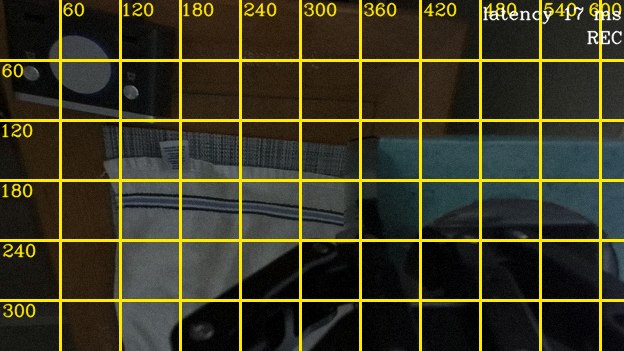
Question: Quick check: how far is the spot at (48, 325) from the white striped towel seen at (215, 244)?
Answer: I'd say 39.8 in.

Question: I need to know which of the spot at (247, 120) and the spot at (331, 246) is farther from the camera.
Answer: The spot at (247, 120) is further.

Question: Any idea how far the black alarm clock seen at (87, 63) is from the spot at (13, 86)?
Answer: My estimate is 2.2 in.

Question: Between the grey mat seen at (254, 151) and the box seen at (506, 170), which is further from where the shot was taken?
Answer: I'd go with the grey mat.

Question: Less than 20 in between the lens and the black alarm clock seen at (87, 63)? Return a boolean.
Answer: true

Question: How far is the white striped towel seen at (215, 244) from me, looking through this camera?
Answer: About 15.4 in.

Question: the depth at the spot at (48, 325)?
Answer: Looks like 41.4 in.

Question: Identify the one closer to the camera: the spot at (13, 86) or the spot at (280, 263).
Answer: The spot at (280, 263) is nearer the lens.

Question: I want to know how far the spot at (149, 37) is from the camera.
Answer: Estimated at 9.8 in.

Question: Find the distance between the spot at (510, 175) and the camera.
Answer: Estimated at 5.5 in.

